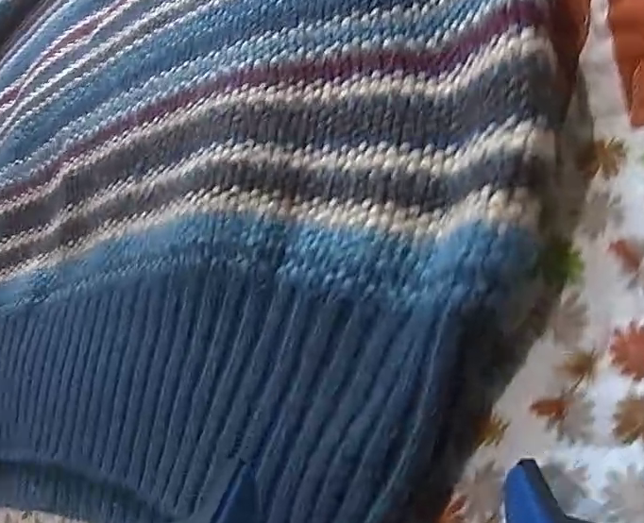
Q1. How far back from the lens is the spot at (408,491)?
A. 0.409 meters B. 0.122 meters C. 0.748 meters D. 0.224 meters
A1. B

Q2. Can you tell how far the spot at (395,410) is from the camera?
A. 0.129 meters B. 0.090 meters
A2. A

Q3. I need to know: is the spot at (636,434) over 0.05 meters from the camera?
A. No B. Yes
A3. B

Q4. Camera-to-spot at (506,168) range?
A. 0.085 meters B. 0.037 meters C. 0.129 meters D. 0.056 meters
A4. C

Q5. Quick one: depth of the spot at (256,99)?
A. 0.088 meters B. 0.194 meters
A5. B

